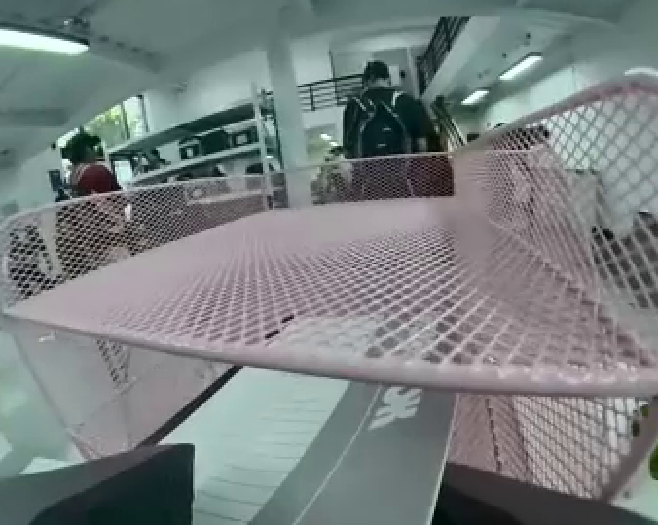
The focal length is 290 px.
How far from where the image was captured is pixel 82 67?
2.349m

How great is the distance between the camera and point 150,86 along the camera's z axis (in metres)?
3.211

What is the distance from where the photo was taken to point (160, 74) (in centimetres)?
302.3

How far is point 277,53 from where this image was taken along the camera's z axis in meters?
2.819

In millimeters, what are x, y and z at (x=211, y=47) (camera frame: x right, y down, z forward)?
(-1242, -2547, 2914)

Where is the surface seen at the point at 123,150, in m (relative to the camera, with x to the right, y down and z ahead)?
(-2.378, -1.434, 2.946)

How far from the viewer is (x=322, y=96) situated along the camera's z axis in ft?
27.804

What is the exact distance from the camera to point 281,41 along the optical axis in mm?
2791

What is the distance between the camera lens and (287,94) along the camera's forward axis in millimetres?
2914

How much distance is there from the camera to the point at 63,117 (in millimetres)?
3158

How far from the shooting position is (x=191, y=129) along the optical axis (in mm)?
2897
